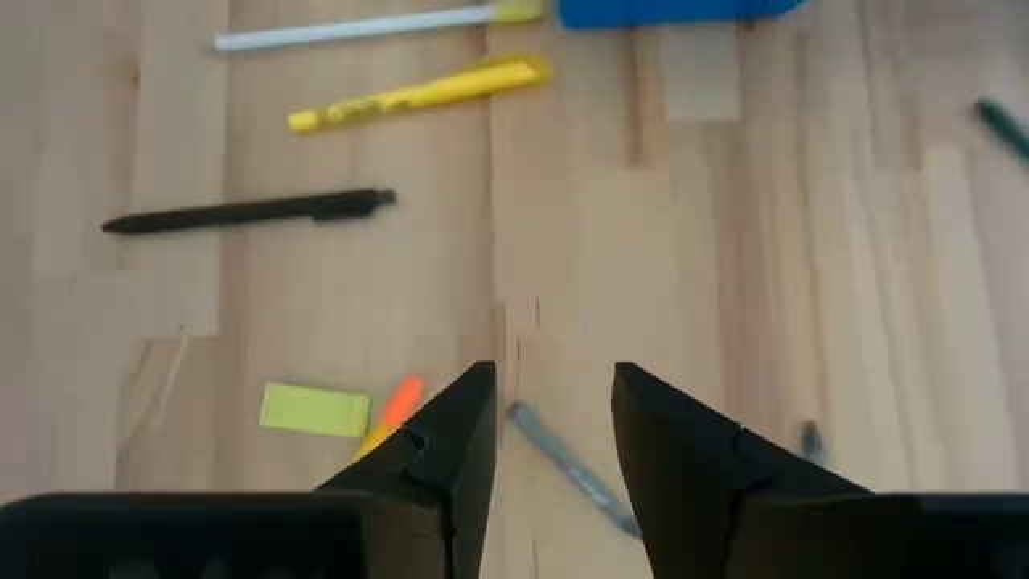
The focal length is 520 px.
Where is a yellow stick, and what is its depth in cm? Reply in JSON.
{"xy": [422, 92], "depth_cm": 26.7}
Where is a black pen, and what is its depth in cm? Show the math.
Pixel: (250, 209)
Opposite edges: (103, 231), (394, 199)
Apparent size = sqrt((394 - 103)^2 + (231 - 199)^2) = 293 px
True size ≈ 14.6 cm
Depth = focal length * true size / apparent size = 520 * 14.6 / 293 = 25.9 cm
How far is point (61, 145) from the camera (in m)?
0.268
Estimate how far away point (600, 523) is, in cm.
24.8
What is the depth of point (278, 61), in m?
0.276
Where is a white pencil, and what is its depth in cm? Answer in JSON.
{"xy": [378, 24], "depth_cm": 27.5}
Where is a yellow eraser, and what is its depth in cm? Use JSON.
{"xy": [315, 409], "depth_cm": 24.6}
